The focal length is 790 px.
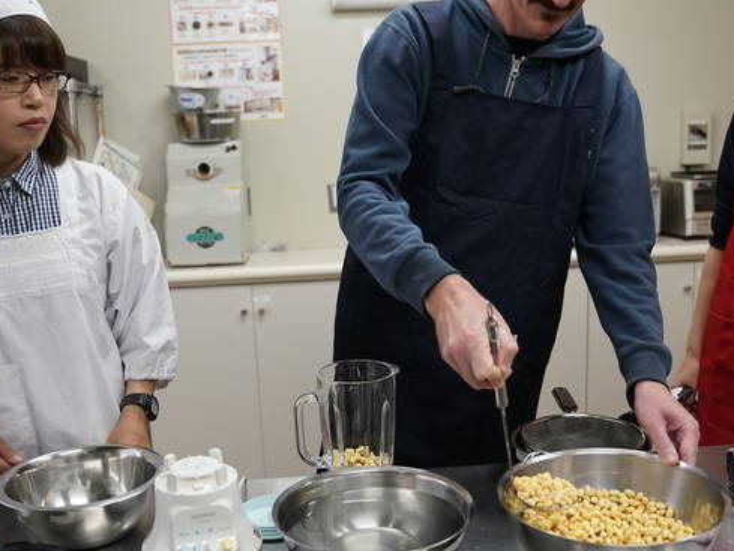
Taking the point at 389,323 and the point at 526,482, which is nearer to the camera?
the point at 526,482

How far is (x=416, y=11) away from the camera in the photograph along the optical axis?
1439mm

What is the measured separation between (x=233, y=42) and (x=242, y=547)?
2.69 m

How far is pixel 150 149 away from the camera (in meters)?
3.38

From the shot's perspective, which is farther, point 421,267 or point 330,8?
point 330,8

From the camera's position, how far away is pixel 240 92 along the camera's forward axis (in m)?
3.36

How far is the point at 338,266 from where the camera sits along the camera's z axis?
9.86 feet

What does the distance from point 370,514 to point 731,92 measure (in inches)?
122

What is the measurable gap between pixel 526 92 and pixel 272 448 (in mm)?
2034

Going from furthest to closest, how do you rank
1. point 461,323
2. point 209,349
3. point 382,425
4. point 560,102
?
point 209,349
point 560,102
point 382,425
point 461,323

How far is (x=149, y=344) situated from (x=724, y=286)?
4.15ft

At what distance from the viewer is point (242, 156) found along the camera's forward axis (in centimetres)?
329

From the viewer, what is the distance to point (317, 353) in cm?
301

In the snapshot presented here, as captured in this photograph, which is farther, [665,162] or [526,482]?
[665,162]

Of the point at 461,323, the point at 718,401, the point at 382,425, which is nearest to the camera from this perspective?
the point at 461,323

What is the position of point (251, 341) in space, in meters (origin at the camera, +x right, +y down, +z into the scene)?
(-0.44, 0.25, 2.99)

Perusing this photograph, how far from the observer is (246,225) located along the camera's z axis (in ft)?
10.6

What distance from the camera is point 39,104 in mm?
1438

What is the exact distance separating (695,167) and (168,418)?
250 cm

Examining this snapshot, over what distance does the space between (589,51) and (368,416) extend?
0.79 meters

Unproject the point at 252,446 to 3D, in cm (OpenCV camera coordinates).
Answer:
(-45, 67, 309)

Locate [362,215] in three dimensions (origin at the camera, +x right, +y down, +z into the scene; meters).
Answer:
(-0.01, -0.09, 1.24)

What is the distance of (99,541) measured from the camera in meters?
1.10
